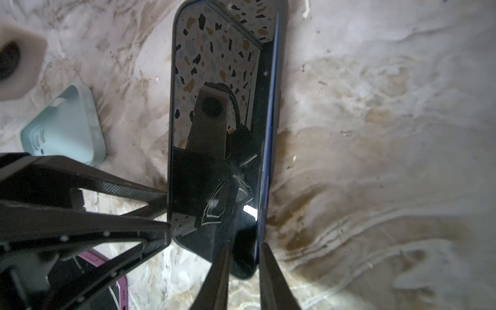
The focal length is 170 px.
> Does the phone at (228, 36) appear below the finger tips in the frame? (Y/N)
N.
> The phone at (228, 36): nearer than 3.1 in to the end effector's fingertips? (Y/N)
N.
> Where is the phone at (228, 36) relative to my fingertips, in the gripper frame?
Left 0.3 in; up 3.9 in; forward 1.8 in.
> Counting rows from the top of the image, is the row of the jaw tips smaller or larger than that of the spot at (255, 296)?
Smaller.
